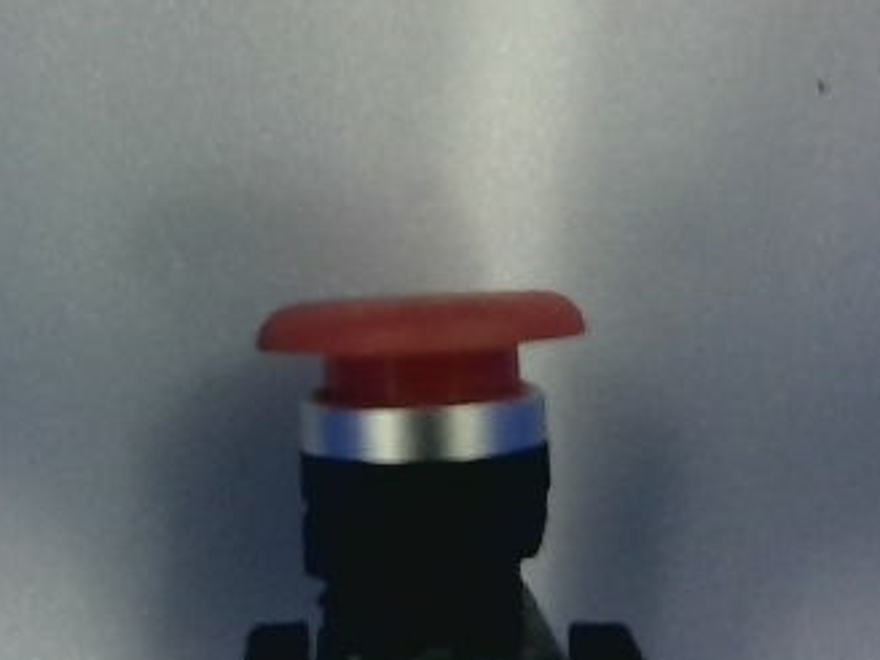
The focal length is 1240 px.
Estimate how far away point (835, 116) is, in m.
0.17
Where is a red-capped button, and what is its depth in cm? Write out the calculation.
Position in the image: (422, 350)
Opposite edges: (419, 295), (425, 402)
Apparent span = sqrt((425 - 419)**2 + (402 - 295)**2) = 107 px
True span ~ 1.2 cm
Depth = focal length * true span / apparent span = 1240 * 1.2 / 107 = 13.9 cm
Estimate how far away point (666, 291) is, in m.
0.18
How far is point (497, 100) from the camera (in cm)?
17.0
